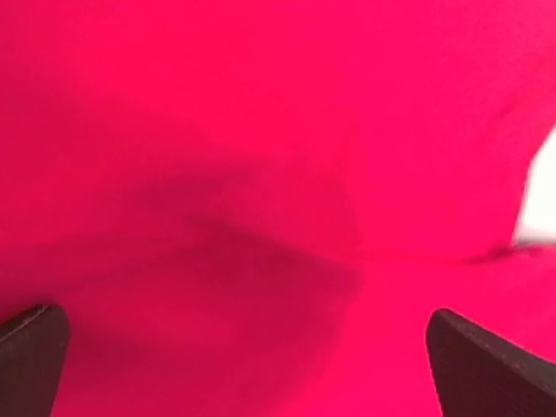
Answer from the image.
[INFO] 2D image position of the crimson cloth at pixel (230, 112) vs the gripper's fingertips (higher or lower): Higher.
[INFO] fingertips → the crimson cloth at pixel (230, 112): 52 millimetres.
